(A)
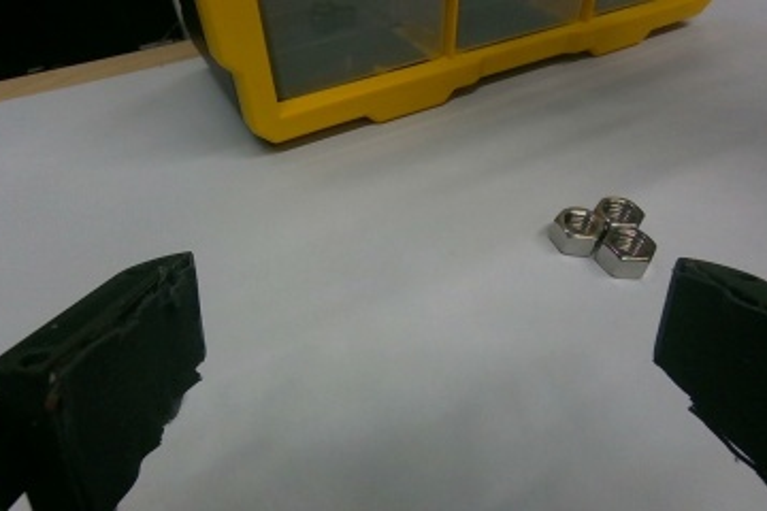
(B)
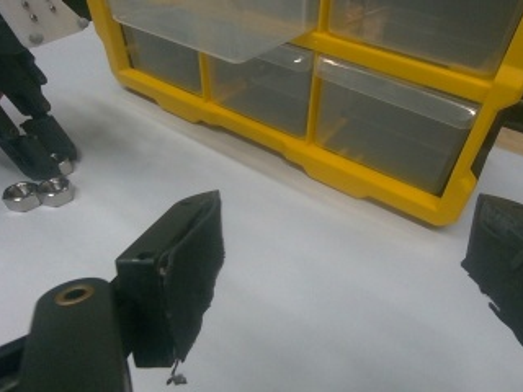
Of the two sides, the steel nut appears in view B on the left.
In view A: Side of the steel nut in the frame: right.
